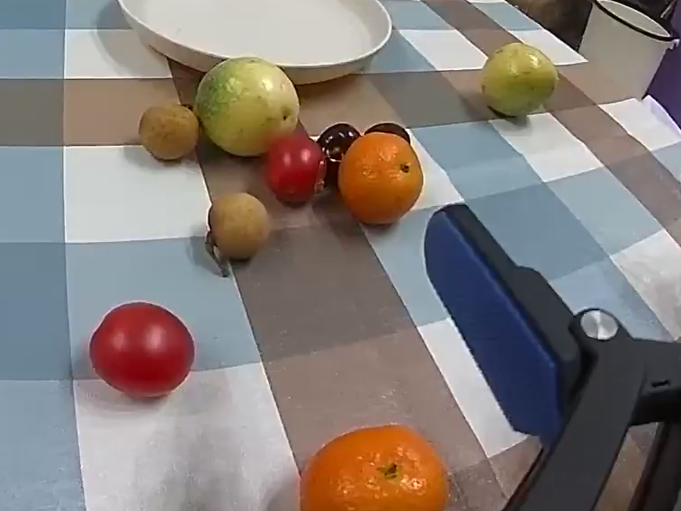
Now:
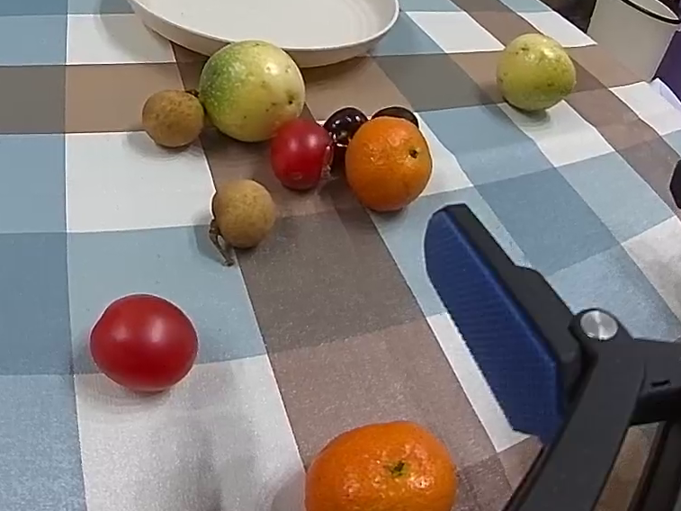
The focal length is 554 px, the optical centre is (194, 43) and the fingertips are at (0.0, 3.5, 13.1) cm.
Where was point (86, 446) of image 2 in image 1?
[85, 450]
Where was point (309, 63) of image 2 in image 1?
[303, 80]
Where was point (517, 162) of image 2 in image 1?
[507, 177]
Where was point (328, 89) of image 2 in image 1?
[321, 105]
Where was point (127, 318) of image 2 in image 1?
[125, 326]
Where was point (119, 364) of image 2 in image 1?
[117, 370]
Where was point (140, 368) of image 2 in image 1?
[138, 374]
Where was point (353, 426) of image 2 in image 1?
[346, 431]
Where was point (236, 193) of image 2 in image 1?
[231, 206]
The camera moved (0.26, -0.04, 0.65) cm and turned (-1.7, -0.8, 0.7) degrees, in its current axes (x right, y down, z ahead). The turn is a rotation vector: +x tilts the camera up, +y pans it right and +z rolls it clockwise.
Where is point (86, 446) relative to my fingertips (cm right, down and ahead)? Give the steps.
Match in image 1: (85, 450)
Lens distortion: too large to triangulate
Estimated depth ≈ 15.0 cm
Right of the camera ≈ -3.7 cm
Down from the camera ≈ 13.8 cm
Offset = (right, down, depth) - fingertips = (-3.7, 13.8, 15.0) - (0.0, 3.5, 13.1) = (-3.7, 10.3, 1.9) cm
Between the fingers? no
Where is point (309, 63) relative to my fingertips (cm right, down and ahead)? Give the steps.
Match in image 1: (303, 80)
Lens distortion: small
Corrected for the turn = (303, 80) rotated by (1.7, 0.8, -0.7) degrees = (311, 62)
Shift in x = 311 - 309 = 2 px, too small to triangulate
Estimated depth ≈ 35.8 cm
Right of the camera ≈ 7.6 cm
Down from the camera ≈ 1.3 cm
Offset = (right, down, depth) - fingertips = (7.6, 1.3, 35.8) - (0.0, 3.5, 13.1) = (7.6, -2.2, 22.7) cm
Between the fingers? no
